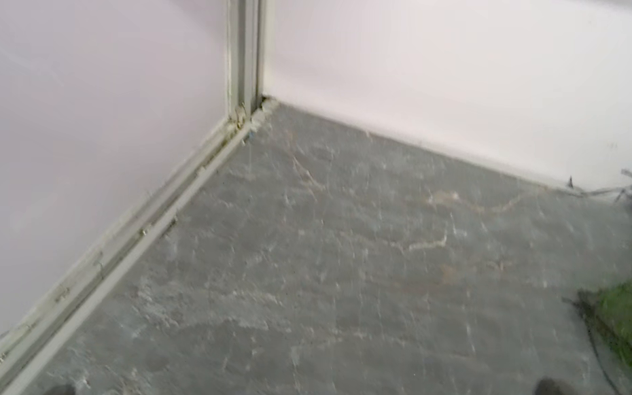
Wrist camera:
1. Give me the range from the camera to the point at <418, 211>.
Around 424mm.
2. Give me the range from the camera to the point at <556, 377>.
Around 321mm.
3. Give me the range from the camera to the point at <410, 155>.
Around 484mm.
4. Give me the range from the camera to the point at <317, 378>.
Around 302mm.
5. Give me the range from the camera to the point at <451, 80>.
Around 482mm.
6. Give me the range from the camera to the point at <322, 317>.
Around 333mm.
